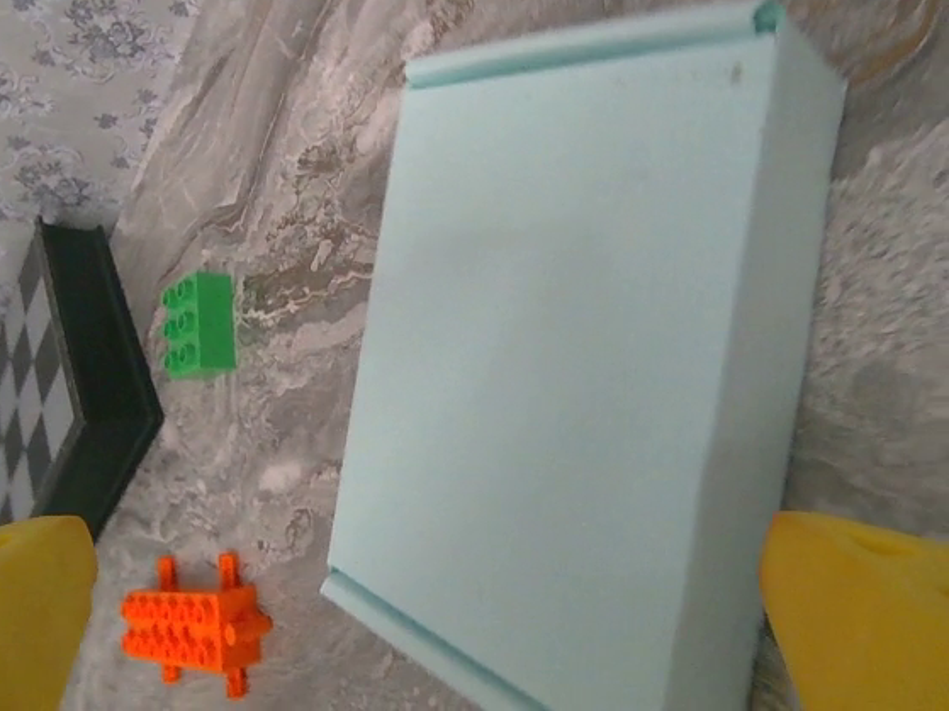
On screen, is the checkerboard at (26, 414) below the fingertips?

No.

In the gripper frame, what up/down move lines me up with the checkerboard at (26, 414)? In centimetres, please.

It's 17.6 cm down.

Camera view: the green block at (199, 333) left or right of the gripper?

Confirmed: left.

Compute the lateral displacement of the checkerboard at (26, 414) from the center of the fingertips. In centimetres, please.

Best guess: 25.5 cm to the left.

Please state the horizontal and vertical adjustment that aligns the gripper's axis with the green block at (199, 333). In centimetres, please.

It's 10.6 cm to the left and 7.7 cm down.

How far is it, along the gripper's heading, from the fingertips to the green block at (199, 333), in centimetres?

21.0 cm.

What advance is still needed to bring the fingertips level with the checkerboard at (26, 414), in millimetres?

The checkerboard at (26, 414): 282 mm.

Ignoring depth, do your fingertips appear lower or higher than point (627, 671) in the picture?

The fingertips are higher in the picture.

